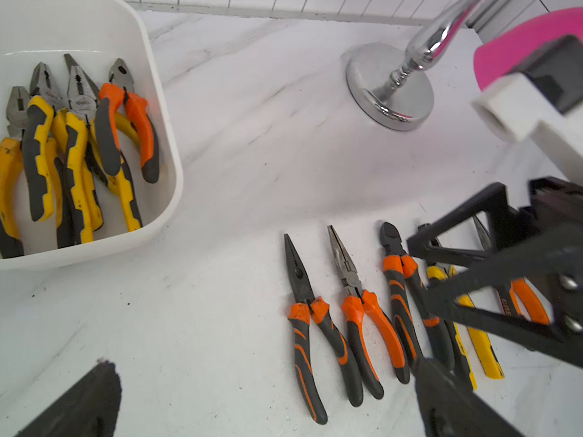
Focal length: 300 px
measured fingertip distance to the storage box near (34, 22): 37.4 centimeters.
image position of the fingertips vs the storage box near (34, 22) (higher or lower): Lower.
